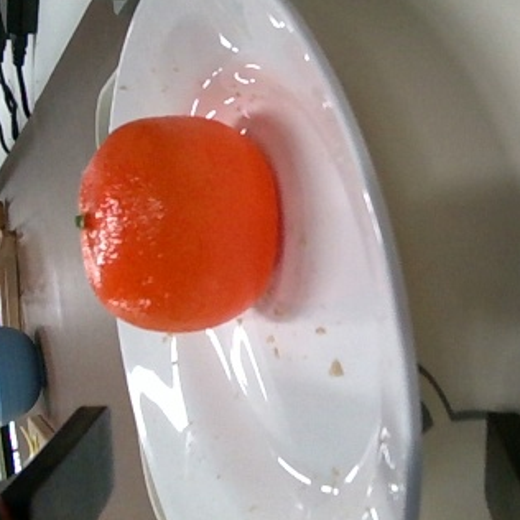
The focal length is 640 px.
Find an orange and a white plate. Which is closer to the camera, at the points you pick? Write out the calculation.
Orange: at (181, 219), depth: about 19.1 cm
White plate: at (275, 417), depth: about 23.3 cm
Compare the depths: 19.1 < 23.3
Answer: orange
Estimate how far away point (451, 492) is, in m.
0.16
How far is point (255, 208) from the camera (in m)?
0.20
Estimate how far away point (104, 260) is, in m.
0.20
